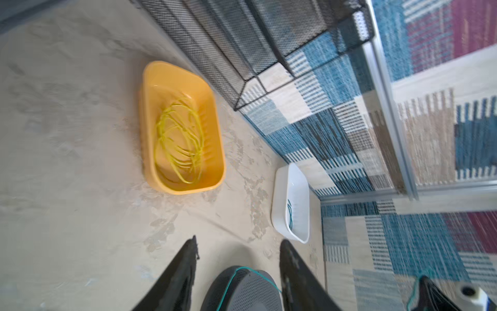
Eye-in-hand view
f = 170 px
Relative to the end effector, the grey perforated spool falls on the right.
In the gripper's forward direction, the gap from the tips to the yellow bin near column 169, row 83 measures 35.5 cm.
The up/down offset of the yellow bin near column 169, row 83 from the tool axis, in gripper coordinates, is 3.7 cm up.
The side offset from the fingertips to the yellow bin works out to 15.0 cm left.
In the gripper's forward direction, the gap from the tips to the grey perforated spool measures 13.1 cm.
